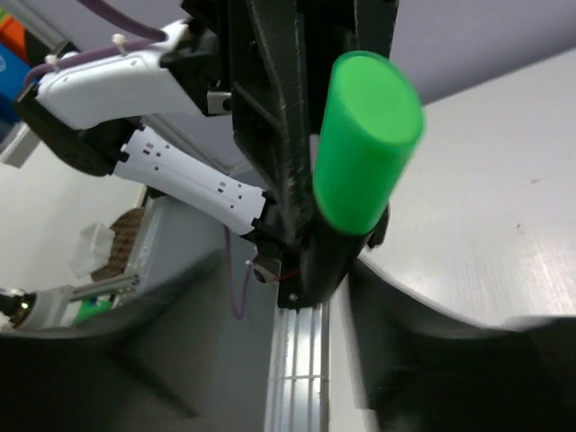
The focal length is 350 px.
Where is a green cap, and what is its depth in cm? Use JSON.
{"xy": [373, 126], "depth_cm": 6.2}
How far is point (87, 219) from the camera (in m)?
2.203
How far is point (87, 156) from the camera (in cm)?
40.3
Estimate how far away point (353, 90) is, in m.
0.065
